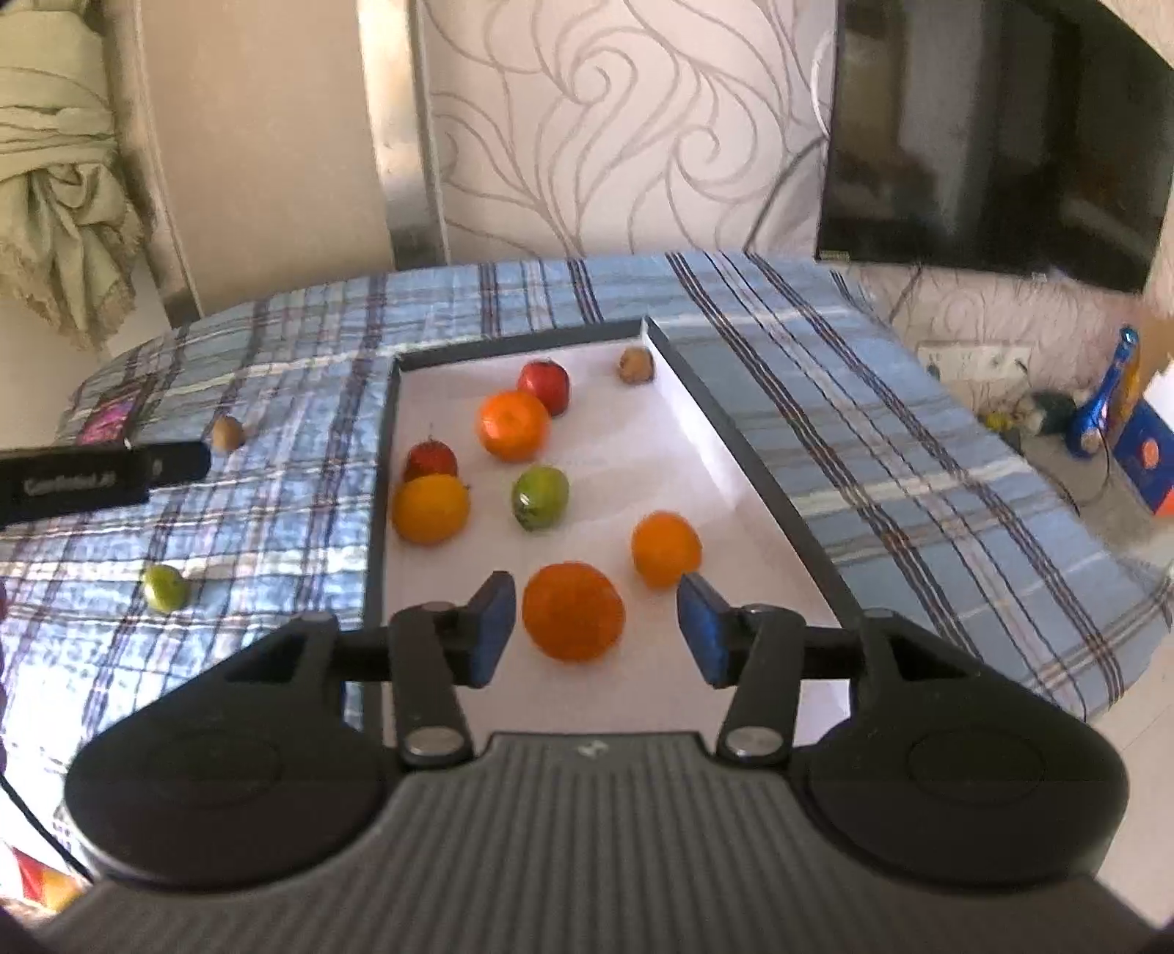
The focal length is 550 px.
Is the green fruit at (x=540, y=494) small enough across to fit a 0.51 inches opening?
No
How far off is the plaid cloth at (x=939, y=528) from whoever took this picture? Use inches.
Around 9.9 inches
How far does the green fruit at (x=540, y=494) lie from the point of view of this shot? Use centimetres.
Around 25.2 centimetres
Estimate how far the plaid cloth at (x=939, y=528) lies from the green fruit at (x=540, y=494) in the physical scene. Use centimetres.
Around 21.2 centimetres
